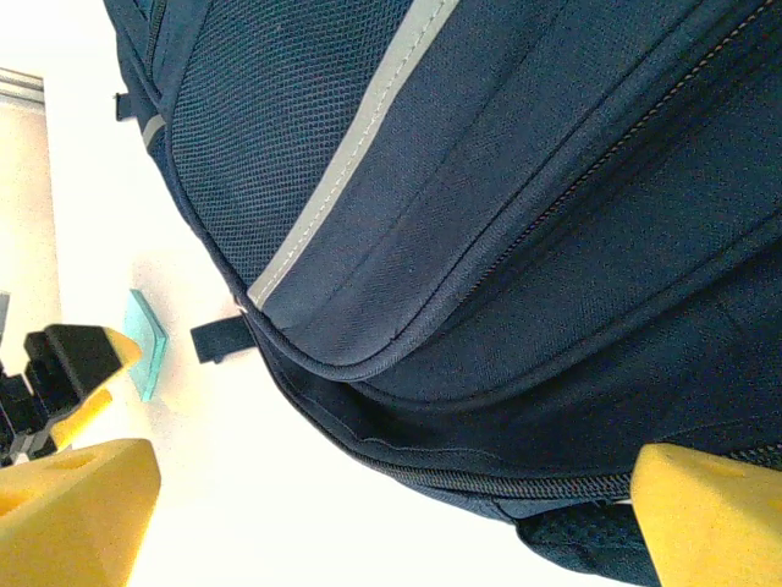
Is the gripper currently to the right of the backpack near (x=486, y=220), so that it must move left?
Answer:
no
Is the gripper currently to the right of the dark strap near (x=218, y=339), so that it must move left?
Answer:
yes
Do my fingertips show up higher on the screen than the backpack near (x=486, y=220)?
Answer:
no
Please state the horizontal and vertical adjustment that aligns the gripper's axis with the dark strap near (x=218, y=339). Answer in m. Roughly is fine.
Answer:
left: 0.12 m; down: 0.10 m
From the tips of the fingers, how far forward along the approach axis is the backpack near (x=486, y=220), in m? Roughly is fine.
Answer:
around 0.05 m
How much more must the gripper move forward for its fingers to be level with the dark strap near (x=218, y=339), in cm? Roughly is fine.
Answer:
around 21 cm
